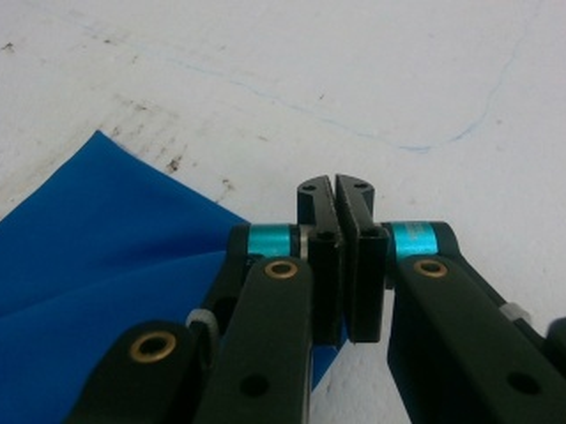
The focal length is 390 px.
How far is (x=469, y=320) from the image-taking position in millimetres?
59

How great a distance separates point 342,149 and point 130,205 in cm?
10.1

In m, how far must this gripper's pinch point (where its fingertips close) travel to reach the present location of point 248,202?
0.069

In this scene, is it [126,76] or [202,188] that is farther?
[126,76]

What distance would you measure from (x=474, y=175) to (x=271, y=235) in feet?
0.373

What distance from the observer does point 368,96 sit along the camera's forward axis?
19.6 cm

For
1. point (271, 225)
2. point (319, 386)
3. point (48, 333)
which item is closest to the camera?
point (271, 225)

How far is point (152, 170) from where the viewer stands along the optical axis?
187mm

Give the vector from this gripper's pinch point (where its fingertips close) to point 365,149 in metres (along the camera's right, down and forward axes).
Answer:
(0.027, -0.036, 0.068)

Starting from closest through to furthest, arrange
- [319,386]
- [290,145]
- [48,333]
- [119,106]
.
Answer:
[319,386] < [48,333] < [290,145] < [119,106]

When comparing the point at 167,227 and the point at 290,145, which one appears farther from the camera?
the point at 290,145

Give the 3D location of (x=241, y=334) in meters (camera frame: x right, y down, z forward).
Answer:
(-0.006, 0.018, 0.058)

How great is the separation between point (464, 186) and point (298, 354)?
136mm

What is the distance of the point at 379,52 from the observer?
0.693 feet

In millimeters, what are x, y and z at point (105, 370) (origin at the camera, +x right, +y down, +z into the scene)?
(-25, 22, 54)

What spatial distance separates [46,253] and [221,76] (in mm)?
128

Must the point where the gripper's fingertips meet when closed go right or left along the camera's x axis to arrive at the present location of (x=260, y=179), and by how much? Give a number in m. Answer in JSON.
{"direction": "left", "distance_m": 0.022}

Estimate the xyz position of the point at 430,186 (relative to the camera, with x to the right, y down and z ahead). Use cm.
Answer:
(6.4, -1.1, 16.5)

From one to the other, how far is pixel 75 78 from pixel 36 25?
79 mm

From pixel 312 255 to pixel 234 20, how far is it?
8.30 inches

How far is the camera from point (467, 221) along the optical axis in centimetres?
15.4

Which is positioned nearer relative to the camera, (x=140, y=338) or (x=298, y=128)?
(x=140, y=338)

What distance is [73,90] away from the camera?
23.4 cm

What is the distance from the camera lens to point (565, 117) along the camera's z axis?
6.79 inches

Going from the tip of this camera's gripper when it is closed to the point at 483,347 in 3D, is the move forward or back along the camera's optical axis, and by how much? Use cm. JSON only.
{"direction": "back", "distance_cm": 5.8}

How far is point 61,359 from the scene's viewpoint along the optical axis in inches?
5.84

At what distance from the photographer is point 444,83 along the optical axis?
193 mm
